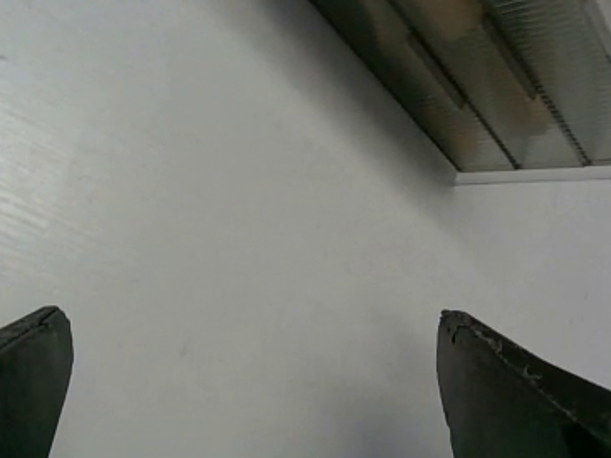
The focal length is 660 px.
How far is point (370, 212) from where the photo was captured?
0.465 meters

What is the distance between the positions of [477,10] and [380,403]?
0.886 feet

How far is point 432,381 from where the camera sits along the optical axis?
0.517 meters

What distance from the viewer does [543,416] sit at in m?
0.089

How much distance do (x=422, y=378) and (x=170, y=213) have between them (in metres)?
0.258

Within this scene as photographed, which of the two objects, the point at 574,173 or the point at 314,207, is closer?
the point at 314,207

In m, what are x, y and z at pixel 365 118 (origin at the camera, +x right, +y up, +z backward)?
(0.041, 0.076, -0.460)

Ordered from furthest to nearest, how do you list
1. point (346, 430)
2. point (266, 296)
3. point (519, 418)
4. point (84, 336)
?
point (346, 430)
point (266, 296)
point (84, 336)
point (519, 418)

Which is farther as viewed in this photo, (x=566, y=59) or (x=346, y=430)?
(x=346, y=430)

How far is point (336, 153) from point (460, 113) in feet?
0.307

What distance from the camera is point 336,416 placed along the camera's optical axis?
1.447 feet

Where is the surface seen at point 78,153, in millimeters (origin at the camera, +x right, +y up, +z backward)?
(-109, 36, -313)

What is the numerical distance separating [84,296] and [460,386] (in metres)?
0.231

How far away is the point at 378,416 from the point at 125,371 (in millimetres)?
212

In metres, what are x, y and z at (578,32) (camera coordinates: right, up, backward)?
(0.140, 0.101, -0.347)

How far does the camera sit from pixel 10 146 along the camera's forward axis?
0.291 meters

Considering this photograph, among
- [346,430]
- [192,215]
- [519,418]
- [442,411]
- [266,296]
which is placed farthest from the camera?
[442,411]

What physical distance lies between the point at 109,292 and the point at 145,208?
0.155 feet

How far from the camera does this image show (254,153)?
390 mm

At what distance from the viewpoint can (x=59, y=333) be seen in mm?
140

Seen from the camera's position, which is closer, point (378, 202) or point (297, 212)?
point (297, 212)

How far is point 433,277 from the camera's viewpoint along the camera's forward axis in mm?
519

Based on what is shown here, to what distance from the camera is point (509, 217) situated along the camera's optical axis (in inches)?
23.58
